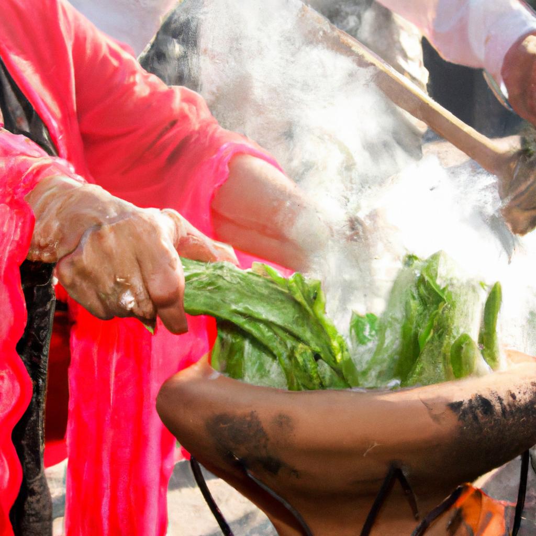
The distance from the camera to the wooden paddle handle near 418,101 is 107.0 cm.
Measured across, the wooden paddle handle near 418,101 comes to 2.7 cm.
